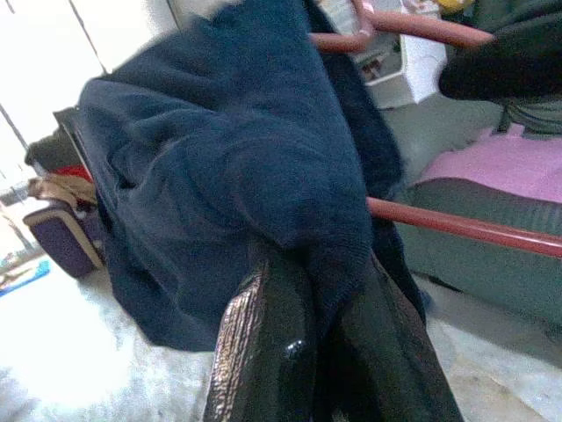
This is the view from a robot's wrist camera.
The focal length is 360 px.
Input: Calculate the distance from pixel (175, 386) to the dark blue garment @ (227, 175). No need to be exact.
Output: 1275 millimetres
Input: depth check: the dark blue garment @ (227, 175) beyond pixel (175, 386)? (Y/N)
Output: N
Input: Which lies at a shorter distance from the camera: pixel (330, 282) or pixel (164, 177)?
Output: pixel (330, 282)
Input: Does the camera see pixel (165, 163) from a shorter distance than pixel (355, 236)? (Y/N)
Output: N
